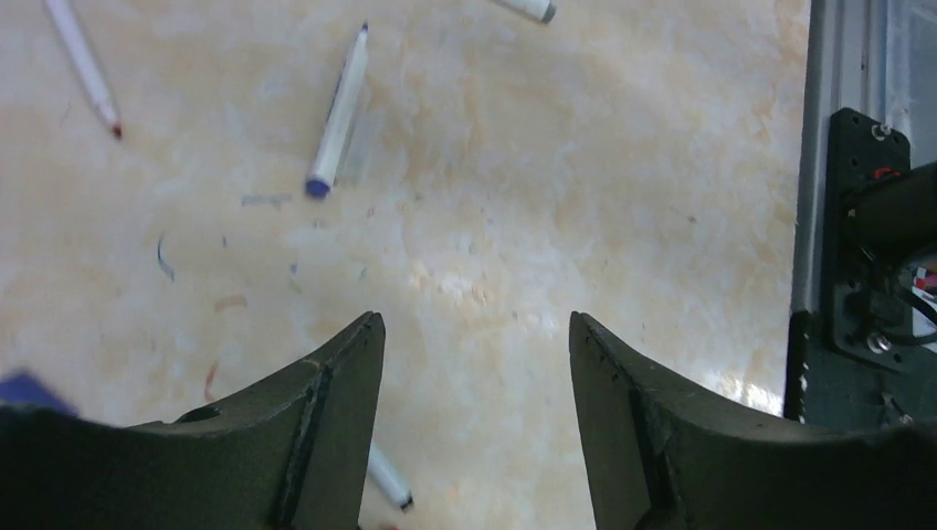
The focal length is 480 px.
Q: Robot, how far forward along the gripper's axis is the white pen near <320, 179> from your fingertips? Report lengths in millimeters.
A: 109
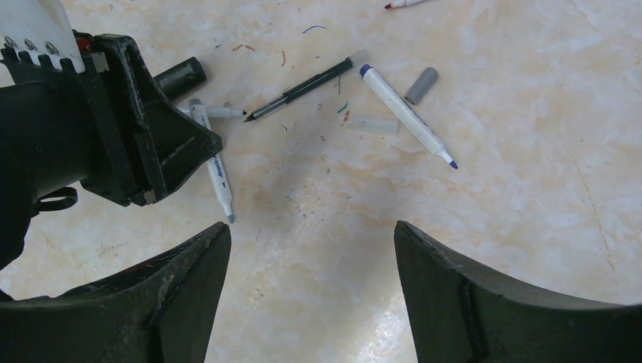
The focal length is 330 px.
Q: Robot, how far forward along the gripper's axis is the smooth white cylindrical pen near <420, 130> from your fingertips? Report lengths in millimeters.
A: 120
